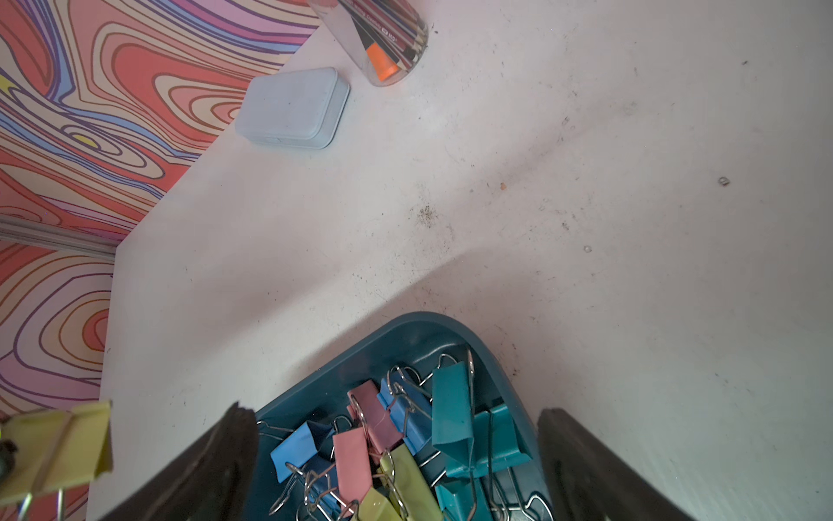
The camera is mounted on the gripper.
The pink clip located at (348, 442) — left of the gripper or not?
yes

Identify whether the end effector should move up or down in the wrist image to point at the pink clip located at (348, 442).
down

